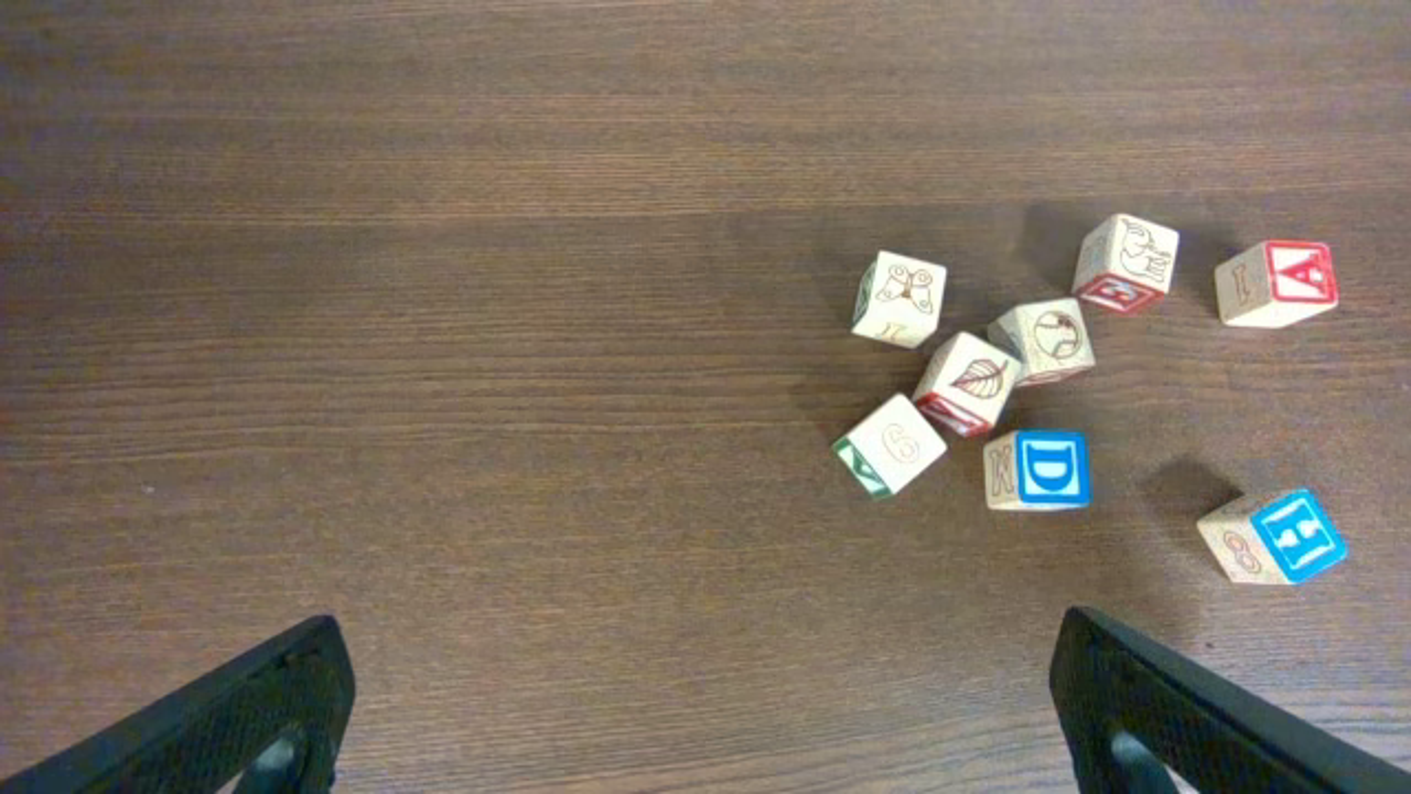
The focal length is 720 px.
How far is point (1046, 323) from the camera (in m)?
0.306
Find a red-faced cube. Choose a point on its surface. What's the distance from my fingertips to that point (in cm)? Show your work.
Where the fingertips would meet: pixel (699, 652), depth ≈ 9.5 cm
Red-faced cube: pixel (1129, 245), depth ≈ 31.6 cm
Forward = object depth - fingertip depth = 31.6 - 9.5 = 22.1 cm
Right of the fingertips ≈ 18.9 cm
Down from the fingertips ≈ -10.2 cm
Distance = sqrt(forward^2 + right^2 + down^2) = sqrt(22.1^2 + 18.9^2 + (-10.2)^2) = 30.8 cm
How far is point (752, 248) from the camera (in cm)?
34.1
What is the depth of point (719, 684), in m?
0.295
